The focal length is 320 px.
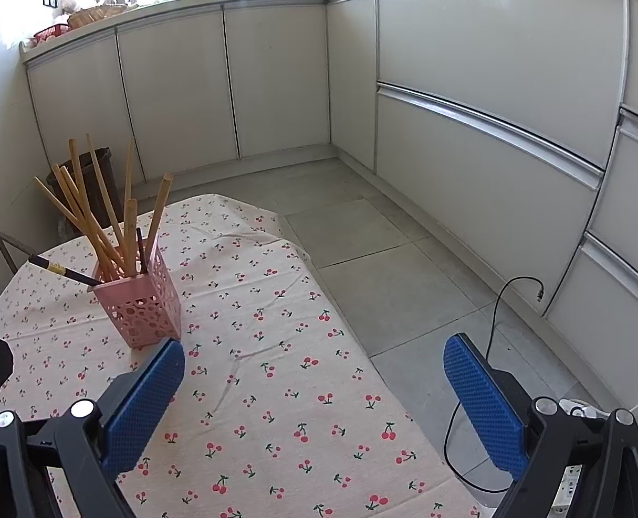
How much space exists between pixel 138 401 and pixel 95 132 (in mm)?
1286

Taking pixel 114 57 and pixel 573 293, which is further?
pixel 114 57

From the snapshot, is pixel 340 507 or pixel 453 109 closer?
pixel 340 507

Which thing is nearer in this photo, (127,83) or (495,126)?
(495,126)

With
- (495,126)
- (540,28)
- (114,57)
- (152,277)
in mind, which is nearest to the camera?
(152,277)

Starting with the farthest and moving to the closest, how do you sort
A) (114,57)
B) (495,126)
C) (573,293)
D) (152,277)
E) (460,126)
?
(114,57)
(460,126)
(495,126)
(573,293)
(152,277)

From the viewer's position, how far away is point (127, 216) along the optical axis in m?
0.32

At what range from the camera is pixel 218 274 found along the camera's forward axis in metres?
0.43

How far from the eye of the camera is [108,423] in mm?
61

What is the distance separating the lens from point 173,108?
3.375 ft

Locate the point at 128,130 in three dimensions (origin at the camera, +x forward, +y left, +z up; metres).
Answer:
(1.001, 0.718, 0.483)

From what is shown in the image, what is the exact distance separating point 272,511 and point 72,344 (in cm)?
32.4

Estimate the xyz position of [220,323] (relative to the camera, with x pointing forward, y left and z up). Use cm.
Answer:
(36.0, 11.4, -7.6)

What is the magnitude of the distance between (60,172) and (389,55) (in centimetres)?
85.7

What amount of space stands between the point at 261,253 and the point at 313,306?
132mm

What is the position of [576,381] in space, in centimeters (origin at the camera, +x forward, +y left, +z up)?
(49.6, -55.5, -27.0)

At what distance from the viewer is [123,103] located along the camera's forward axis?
3.055 feet

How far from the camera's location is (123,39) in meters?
0.79

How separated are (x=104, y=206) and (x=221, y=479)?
1.00m

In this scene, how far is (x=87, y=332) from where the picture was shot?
1.118ft

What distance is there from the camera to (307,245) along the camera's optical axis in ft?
3.02

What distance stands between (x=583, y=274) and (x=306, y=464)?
0.53 m

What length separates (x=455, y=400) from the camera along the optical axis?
1.712 feet
